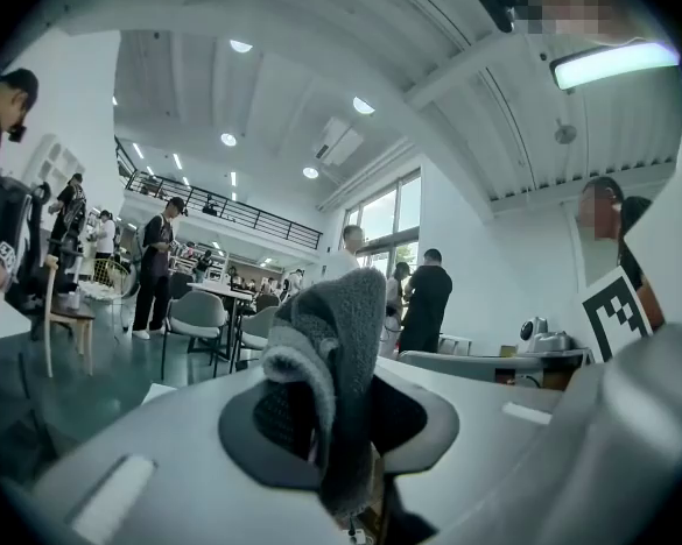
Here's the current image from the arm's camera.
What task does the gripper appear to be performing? The gripper appears to be handling a piece of fabric above a white surface.
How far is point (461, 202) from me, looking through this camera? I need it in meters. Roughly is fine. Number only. 2.6
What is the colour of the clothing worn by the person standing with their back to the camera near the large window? The person's clothing is black.
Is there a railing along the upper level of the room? Yes, a dark railing runs along the upper level.
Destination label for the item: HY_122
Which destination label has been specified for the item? The specified destination label is HY_122.
